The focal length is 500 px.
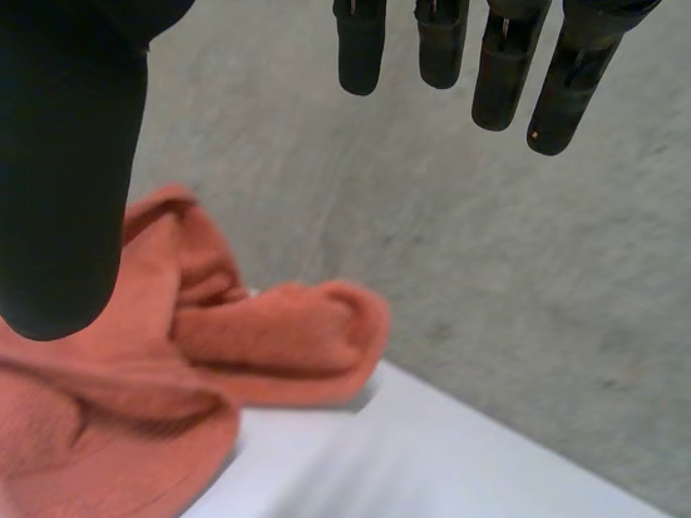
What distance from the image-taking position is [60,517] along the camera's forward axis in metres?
0.270

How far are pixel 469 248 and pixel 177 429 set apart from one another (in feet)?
1.331

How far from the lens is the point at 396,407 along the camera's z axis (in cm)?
55.0

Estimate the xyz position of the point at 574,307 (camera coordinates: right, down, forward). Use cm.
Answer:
(27.1, 5.8, 58.2)

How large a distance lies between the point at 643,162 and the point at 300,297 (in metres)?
0.407

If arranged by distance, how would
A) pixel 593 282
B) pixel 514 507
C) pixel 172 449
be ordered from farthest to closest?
pixel 593 282 > pixel 514 507 > pixel 172 449

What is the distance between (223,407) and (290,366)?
87 millimetres

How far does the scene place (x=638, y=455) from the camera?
0.571m

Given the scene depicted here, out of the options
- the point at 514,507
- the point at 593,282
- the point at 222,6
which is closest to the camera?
the point at 514,507

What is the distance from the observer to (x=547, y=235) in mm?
585

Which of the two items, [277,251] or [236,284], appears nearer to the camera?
[236,284]

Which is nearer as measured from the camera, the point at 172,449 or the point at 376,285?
the point at 172,449

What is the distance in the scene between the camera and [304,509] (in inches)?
14.05

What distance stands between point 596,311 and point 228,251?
426 mm

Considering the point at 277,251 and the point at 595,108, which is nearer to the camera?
the point at 595,108

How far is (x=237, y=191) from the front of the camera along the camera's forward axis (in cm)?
72.9

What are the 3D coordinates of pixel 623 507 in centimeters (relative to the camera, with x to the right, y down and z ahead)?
(31.0, 27.6, 54.4)

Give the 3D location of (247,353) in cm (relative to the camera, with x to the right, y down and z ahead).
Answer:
(-8.5, 8.2, 42.8)

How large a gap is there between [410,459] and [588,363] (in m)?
0.263

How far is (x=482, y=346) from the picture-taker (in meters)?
0.624

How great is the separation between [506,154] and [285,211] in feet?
0.999

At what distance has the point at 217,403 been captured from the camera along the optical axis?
37.0cm

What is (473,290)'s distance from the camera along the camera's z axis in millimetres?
622
